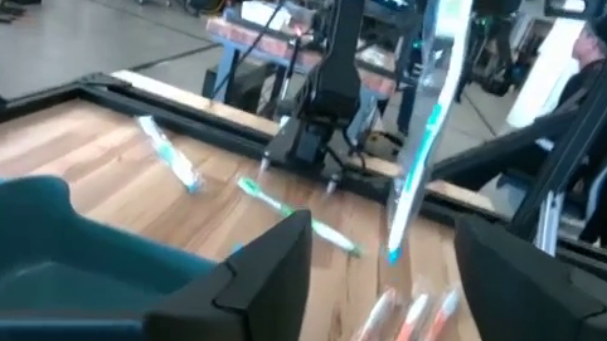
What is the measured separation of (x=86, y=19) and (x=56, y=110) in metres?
4.297

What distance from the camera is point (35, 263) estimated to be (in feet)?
1.180

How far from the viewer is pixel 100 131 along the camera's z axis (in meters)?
0.608

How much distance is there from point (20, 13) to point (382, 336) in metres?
4.619

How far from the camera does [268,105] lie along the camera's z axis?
2.759m

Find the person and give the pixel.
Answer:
[596, 50]

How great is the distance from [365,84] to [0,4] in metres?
3.752

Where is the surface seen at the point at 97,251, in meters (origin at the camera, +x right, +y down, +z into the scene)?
(-0.171, 0.067, 0.360)

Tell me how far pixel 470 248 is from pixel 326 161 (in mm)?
574

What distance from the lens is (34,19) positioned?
3815mm

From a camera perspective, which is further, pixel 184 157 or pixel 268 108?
pixel 268 108

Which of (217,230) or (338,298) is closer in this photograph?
(338,298)

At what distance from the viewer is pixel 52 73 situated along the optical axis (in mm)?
2958

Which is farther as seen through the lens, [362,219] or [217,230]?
[362,219]

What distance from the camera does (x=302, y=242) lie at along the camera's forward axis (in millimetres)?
91

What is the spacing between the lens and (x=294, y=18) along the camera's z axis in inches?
76.23

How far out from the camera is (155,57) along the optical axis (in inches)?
152.36

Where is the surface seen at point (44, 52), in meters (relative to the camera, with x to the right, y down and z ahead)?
(-1.937, -0.894, 3.264)
